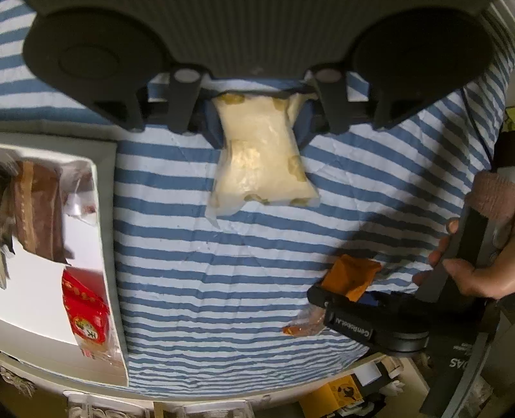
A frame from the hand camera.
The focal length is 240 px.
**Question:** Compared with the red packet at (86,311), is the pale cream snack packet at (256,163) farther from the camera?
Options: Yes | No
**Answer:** No

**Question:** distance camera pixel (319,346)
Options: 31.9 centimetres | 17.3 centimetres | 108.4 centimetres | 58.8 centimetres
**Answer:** 31.9 centimetres

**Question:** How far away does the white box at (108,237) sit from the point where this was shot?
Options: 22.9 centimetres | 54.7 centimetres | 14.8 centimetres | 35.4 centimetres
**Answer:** 14.8 centimetres

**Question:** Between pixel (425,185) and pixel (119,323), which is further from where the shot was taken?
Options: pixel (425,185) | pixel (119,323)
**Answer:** pixel (425,185)

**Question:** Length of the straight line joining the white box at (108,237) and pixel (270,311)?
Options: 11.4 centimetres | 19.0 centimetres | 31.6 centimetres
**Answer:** 19.0 centimetres

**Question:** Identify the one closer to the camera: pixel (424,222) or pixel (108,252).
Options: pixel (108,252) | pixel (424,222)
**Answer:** pixel (108,252)

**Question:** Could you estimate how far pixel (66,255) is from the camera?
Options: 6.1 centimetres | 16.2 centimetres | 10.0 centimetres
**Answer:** 16.2 centimetres

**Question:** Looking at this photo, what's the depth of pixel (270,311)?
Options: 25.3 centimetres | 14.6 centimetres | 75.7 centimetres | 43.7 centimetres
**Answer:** 25.3 centimetres

